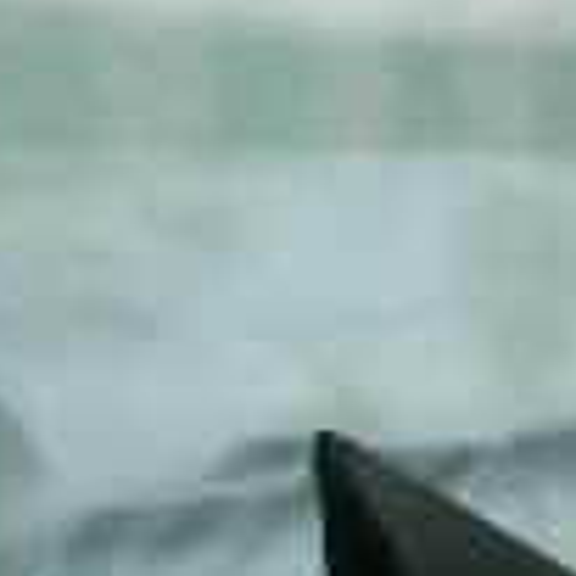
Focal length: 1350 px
Depth comparison between the spot at (260, 506) and the spot at (489, 36): which is farther? Tell me briefly. That's the spot at (489, 36).
Could you estimate how far the spot at (164, 528) is from the camera? Tell me briefly. Roughly 0.370 m.
how far is the spot at (69, 517) from the spot at (164, 528) in real life
Tell me briefly. The distance is about 0.032 m.
does the spot at (69, 517) sit closer to the lens than the spot at (299, 466) does
True or false? True
I'm wondering how far the spot at (299, 466) is from the spot at (260, 506). Tell me briefly. Looks like 0.019 m.
distance camera the spot at (494, 489)
Tell me briefly. The depth is 0.466 m.
Tell me the distance from the camera to the spot at (58, 483). Tell me briefly. Roughly 0.347 m from the viewpoint.
